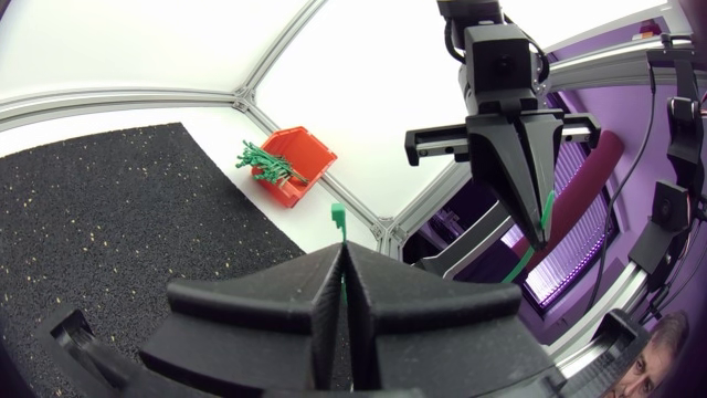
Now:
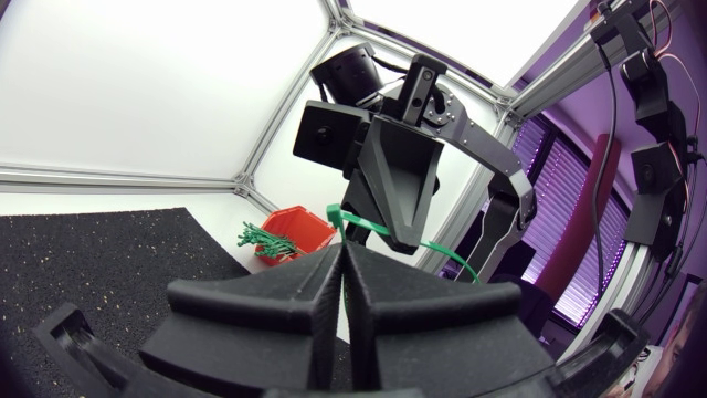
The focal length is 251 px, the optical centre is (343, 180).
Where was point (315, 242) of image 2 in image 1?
[313, 166]
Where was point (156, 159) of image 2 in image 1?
[153, 71]
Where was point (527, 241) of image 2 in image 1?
hidden
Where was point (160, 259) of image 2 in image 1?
[152, 182]
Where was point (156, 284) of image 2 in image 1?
[146, 212]
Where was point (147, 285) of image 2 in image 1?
[137, 214]
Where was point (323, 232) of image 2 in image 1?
[322, 156]
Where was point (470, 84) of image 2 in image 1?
hidden
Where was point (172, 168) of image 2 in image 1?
[170, 80]
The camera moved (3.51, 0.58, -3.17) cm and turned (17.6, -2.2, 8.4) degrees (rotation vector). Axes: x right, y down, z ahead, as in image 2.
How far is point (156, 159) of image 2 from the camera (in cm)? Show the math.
In image 1: (153, 71)
Lens distortion: too large to triangulate
Estimated depth ≈ 52.1 cm
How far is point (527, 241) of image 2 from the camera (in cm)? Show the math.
In image 1: hidden, so can't triangulate
Estimated depth ≈ 214.9 cm
